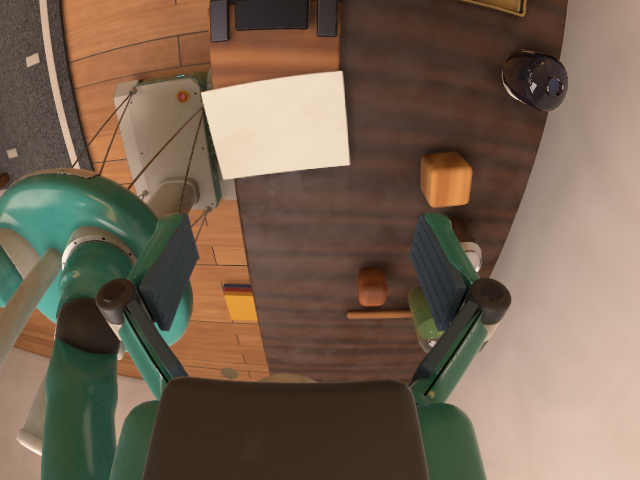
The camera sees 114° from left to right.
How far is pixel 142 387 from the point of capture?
8.496 ft

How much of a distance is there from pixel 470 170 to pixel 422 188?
8.1cm

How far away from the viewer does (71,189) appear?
0.430 metres

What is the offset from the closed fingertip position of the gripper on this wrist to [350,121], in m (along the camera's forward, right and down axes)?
(0.266, 0.047, -0.154)

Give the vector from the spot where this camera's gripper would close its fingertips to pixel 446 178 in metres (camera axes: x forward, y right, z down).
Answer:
(0.251, 0.170, -0.077)

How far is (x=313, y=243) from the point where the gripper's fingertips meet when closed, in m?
0.391

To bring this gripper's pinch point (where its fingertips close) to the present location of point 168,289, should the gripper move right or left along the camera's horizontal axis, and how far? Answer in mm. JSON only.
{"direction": "left", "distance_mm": 49}

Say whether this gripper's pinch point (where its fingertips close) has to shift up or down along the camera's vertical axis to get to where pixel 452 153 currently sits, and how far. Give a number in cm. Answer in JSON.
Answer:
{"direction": "up", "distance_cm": 11.9}

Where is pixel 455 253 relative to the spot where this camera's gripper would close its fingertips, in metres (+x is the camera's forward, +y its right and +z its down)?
(-0.029, 0.055, 0.007)

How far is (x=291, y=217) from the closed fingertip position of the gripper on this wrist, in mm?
362

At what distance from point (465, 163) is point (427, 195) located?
6.9 cm

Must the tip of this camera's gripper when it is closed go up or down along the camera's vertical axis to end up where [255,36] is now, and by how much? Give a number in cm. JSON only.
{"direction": "up", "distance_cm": 23.9}

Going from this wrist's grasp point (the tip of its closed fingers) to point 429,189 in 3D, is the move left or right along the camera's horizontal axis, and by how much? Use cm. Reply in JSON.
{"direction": "right", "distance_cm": 15.3}

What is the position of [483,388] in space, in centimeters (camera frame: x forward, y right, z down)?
(130.4, 79.3, 72.0)

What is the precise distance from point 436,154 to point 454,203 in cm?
7.3

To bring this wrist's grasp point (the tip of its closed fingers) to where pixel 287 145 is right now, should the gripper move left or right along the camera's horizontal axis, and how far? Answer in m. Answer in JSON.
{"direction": "left", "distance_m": 0.036}

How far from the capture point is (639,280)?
52.1 centimetres

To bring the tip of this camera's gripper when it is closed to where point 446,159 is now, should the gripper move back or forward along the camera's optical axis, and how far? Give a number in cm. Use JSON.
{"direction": "forward", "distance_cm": 26.6}

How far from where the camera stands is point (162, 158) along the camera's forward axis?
1.079m

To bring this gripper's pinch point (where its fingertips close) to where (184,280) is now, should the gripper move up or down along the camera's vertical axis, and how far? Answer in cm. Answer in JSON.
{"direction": "down", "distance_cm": 1.9}
